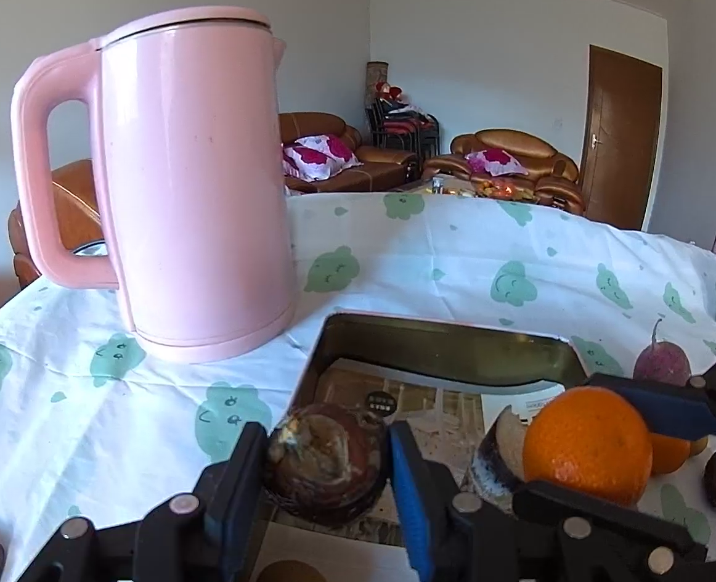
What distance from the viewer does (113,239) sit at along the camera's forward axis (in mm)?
206

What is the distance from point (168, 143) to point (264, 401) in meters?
0.163

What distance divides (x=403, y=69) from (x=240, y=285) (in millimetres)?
4679

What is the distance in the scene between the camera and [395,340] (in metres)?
0.220

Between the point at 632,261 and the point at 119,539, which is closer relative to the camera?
the point at 119,539

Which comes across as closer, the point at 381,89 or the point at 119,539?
the point at 119,539

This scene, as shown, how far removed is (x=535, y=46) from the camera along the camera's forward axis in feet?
10.471

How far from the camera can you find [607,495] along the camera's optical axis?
0.076 metres

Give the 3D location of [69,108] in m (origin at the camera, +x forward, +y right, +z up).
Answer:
(1.532, -1.624, 1.149)

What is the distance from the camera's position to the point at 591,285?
36.8cm

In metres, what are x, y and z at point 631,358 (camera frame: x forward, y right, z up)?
(0.260, 0.239, -0.049)

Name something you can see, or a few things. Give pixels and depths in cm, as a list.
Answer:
- dark brown fruit (328, 463): 9.4 cm

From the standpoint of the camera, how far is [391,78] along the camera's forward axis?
411.8cm

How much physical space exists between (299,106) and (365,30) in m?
1.715

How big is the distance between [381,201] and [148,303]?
254 mm

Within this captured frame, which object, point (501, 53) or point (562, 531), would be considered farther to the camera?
point (501, 53)

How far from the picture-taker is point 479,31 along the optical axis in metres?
3.393

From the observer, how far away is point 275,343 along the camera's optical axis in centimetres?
26.3
